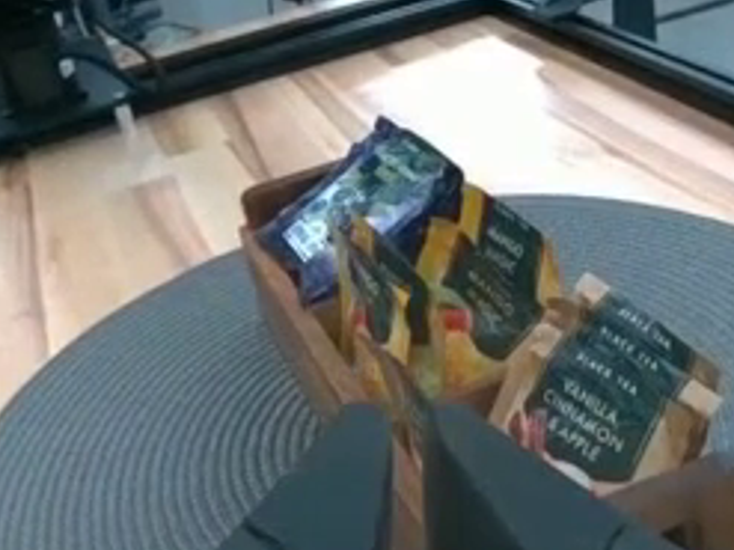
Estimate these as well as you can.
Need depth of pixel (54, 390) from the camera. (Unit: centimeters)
The depth is 42.7 centimeters.
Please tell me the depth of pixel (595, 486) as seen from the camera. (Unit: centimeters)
Estimated at 25.3 centimeters.
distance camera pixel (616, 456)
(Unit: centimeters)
The depth is 25.3 centimeters.
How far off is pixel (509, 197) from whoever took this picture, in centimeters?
It's about 51.2 centimeters away.
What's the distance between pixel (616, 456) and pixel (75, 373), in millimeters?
270 millimeters or so.
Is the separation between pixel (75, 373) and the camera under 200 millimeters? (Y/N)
N
